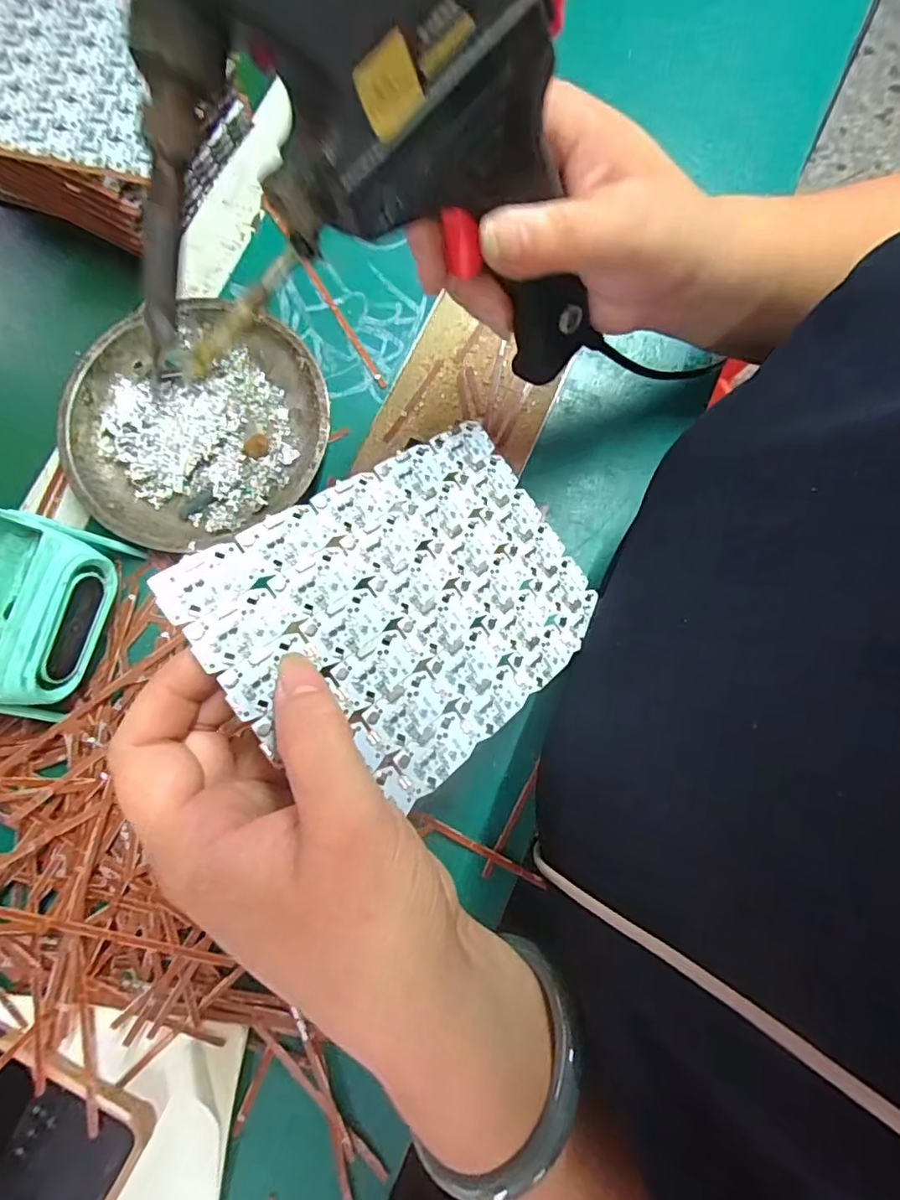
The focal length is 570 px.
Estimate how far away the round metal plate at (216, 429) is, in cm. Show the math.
Opposite edges: (57, 429), (331, 429)
Real size: about 15.4 cm
Size in the image = 331 - 57 = 274 px
Depth = focal length * real size / size in the image = 570 * 15.4 / 274 = 32.0 cm
